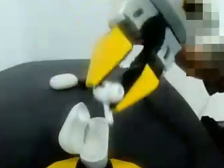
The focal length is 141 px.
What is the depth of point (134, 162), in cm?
12.3
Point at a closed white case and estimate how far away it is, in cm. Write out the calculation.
Pixel: (62, 81)
Edge pixels: (49, 83), (78, 79)
Span in pixels = sqrt((78 - 49)^2 + (83 - 79)^2) = 29 px
Real span: about 6.6 cm
Depth = focal length * real span / span in pixels = 141 * 6.6 / 29 = 32.1 cm
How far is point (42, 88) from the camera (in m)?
0.314
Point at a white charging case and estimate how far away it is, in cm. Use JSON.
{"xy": [85, 138], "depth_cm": 11.0}
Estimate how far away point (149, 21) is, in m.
0.122
